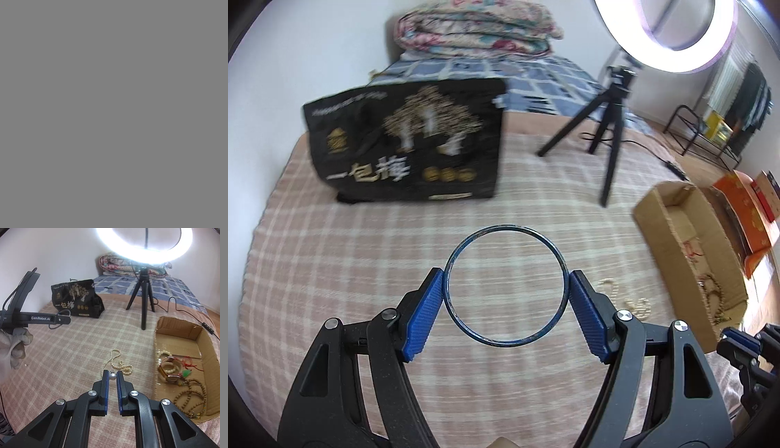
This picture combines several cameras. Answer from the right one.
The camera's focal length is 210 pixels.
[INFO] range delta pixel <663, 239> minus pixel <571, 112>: -31.8 centimeters
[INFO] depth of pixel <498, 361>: 18.9 centimeters
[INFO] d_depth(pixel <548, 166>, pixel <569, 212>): 5.6 centimeters
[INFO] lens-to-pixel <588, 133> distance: 47.0 centimeters
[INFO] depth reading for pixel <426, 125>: 19.4 centimeters
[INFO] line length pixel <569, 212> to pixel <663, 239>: 15.8 centimeters
